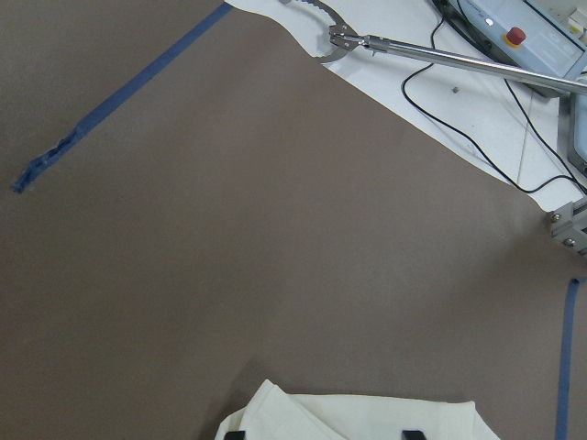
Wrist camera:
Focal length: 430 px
(1) Length of the straight line joining the point at (32, 313) and the point at (361, 132)? Use meters. A rough figure will do. Just the number.
Solution: 0.28
(2) How far off is the point at (111, 128) from whoever took this picture? Use meters. A rough figure will do. Just the number.
Solution: 0.29
(3) Out of the point at (560, 194) and the point at (12, 247), which one is the farther away?
Solution: point at (560, 194)
(4) How far is the point at (453, 232) located from the point at (12, 247)? Use meters. A rough figure will do. Just the number.
Solution: 0.32
(5) Who's closer to the camera, the point at (361, 132) or the point at (292, 359)?
Solution: point at (292, 359)
(6) Could you estimate how far the point at (453, 232) is from the camera? Use meters. A rough figure will do. Just the number.
Solution: 0.36
(7) Distance of the point at (32, 313) from the lens? Use meters. A rough figure will do. Just the number.
Solution: 0.22
